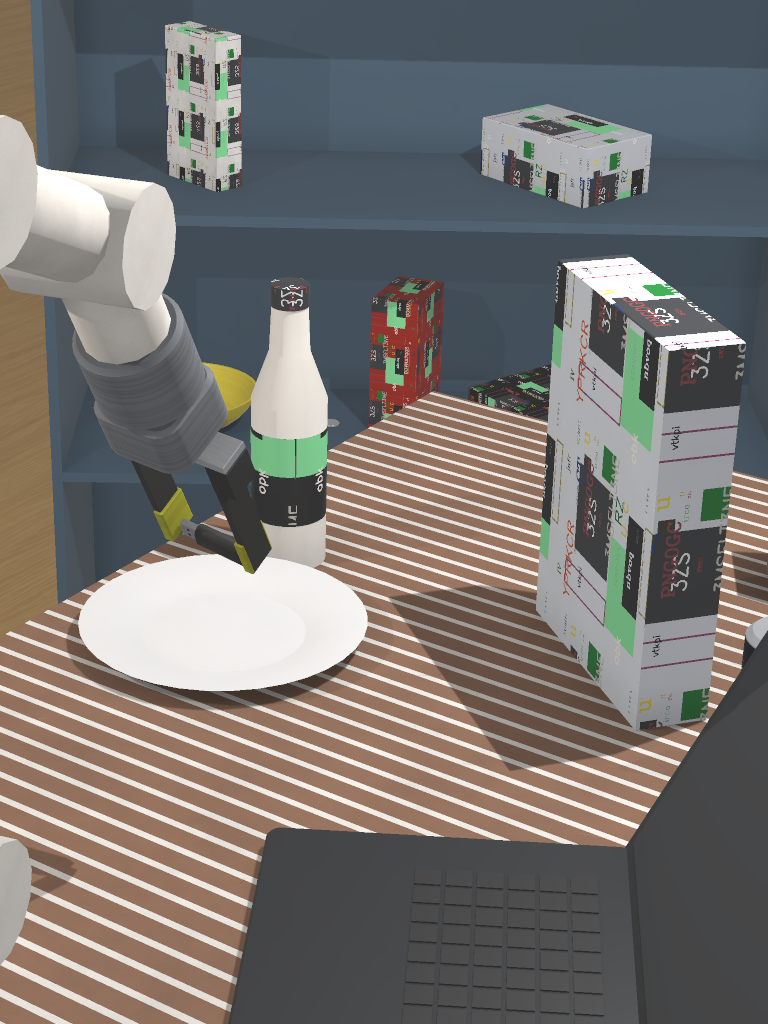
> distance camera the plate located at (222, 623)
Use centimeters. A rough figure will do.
158
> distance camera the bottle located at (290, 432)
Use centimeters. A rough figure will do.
162
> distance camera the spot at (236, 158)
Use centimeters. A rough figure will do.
245
